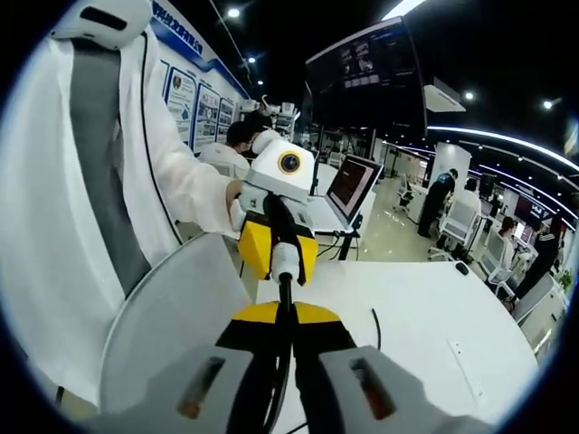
estimated depth of the spot at [220, 71] = 2.13 metres
Distance (the spot at [390, 294], the spot at [220, 71]) = 3.27 metres
depth of the spot at [196, 295] = 0.27 metres
sensor-to-spot at [148, 190] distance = 0.22 metres
distance the spot at [196, 295] to the spot at [254, 57] = 3.76 metres
distance from camera to the spot at [254, 57] = 2.46 metres
the spot at [386, 242] depth estimate = 2.61 metres
proximity winner the spot at [390, 294] vs the spot at [168, 88] = The spot at [390, 294]
